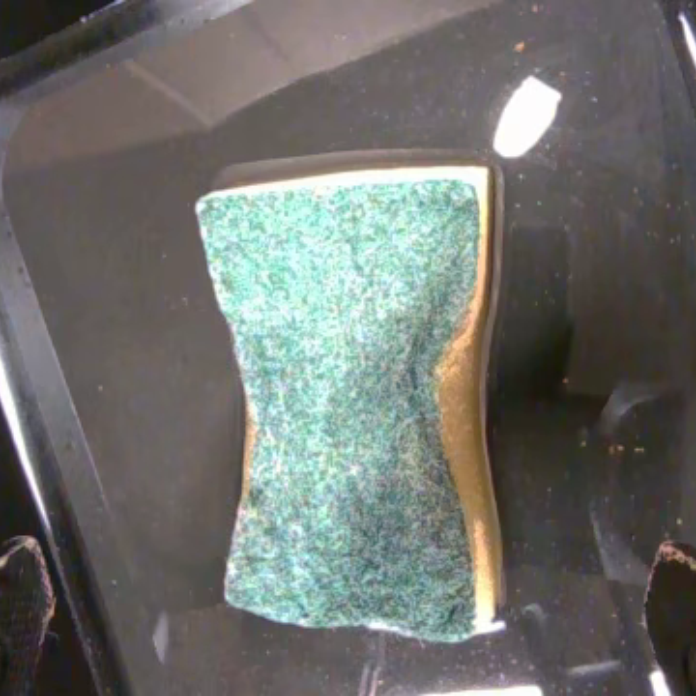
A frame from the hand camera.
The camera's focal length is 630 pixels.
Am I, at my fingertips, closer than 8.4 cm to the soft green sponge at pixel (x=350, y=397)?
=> Yes
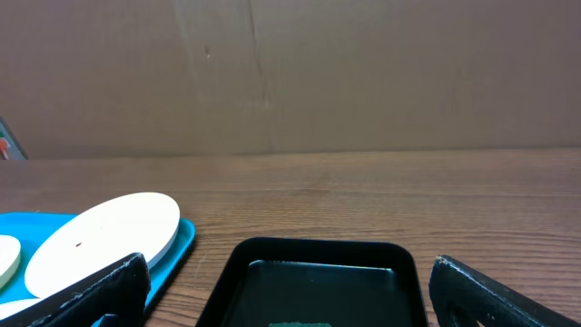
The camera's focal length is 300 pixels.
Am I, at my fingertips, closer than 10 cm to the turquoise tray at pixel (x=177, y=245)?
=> No
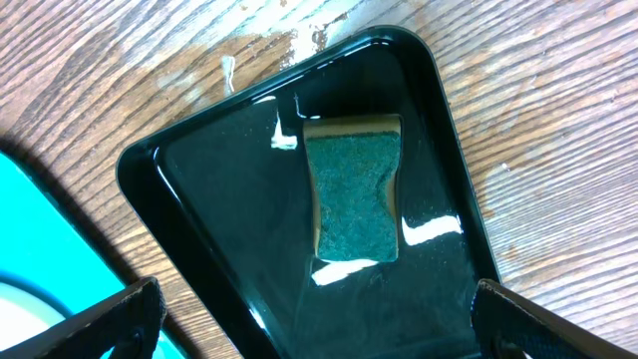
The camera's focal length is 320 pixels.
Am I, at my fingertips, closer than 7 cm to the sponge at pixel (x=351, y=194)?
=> No
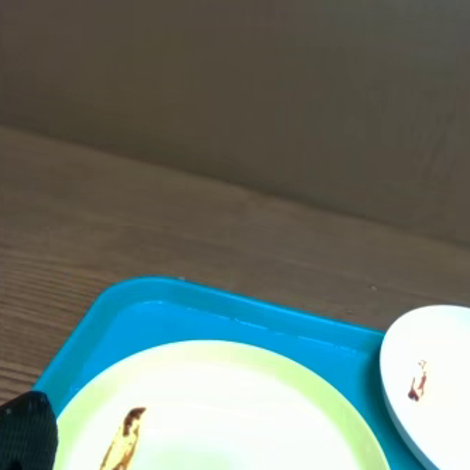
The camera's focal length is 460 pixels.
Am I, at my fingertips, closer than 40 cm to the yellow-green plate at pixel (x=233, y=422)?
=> Yes
